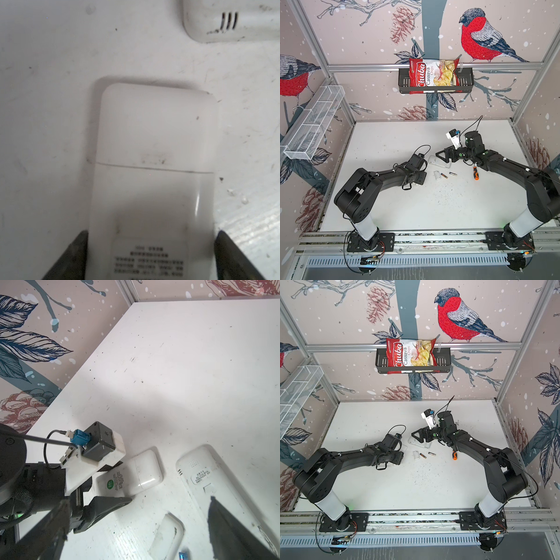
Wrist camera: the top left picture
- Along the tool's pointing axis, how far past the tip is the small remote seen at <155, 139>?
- 0.3in
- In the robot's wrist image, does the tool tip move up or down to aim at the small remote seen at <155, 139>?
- Up
